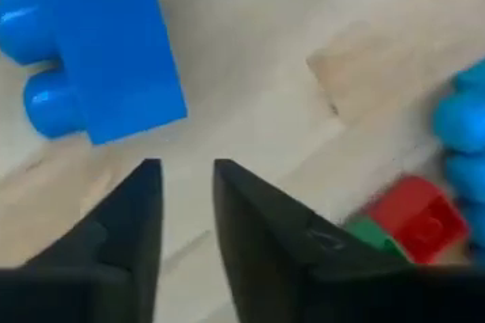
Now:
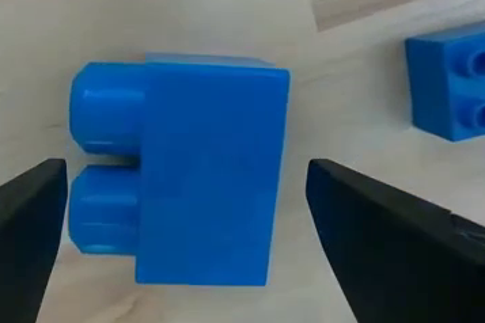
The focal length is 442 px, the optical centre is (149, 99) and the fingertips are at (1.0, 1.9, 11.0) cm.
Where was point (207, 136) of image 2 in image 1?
[100, 20]
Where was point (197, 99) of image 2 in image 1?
out of view
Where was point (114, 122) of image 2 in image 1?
[33, 37]
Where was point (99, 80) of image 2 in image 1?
[8, 9]
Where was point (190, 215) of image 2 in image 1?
[111, 82]
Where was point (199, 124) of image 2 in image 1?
[91, 13]
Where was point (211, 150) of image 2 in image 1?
[108, 29]
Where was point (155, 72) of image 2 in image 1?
out of view
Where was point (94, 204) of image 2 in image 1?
[44, 102]
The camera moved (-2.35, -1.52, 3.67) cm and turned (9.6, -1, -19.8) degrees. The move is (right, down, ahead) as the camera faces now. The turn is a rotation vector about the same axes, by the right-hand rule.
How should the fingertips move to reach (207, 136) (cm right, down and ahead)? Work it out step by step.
In image 1: (100, 20)
Lens distortion: small
Without the rotation = (100, 20) rotated by (-9.6, 1, 19.8) degrees = (125, 83)
Shift in x = 125 - 207 = -82 px
Pixels from centre = 125 - 149 = -24 px
Depth = (focal length * move right - pixels from centre * move ahead) / shift = (442 * (-2.35) - (-24) * 3.67) / (-82) = (-1038.7 - (-88.08)) / (-82) = -950.62 / (-82) = 11.6 cm
Right of the camera = (x - centre x) * depth / focal length = (207 - 149) * 11.6 / 442 = 1.5 cm
Down from the camera = (y - centre y) * depth / focal length = (136 - 99) * 11.6 / 442 = 1.0 cm
From the fingertips = (right, down, depth) - fingertips = (1.5, 1.0, 11.6) - (1.0, 1.9, 11.0) = (0.5, -0.9, 0.6) cm
Between the fingers? maybe
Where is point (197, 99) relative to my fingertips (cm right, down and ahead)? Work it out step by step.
In image 1: out of view, so can't triangulate
Depth by eye ~ 11.4 cm
Right of the camera = (x - centre x) * depth / focal length = (197 - 149) * 11.4 / 442 = 1.2 cm
Down from the camera = (y - centre y) * depth / focal length = (99 - 99) * 11.4 / 442 = 0.0 cm
From the fingertips = (right, down, depth) - fingertips = (1.2, 0.0, 11.4) - (1.0, 1.9, 11.0) = (0.2, -1.9, 0.4) cm
Between the fingers? maybe
